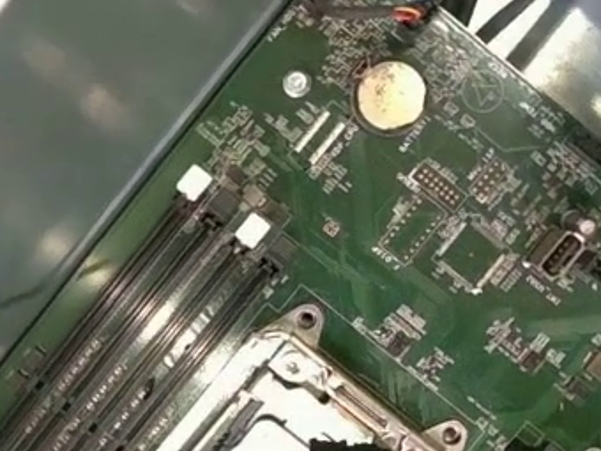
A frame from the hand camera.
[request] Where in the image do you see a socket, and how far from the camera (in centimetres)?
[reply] [329, 391], 21 centimeters
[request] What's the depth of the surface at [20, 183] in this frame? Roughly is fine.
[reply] Approx. 13 centimeters.
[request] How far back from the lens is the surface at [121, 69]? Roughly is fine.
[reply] Approx. 13 centimeters.
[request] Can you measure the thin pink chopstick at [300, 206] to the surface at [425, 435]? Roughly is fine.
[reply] The camera can't see the thin pink chopstick from here.
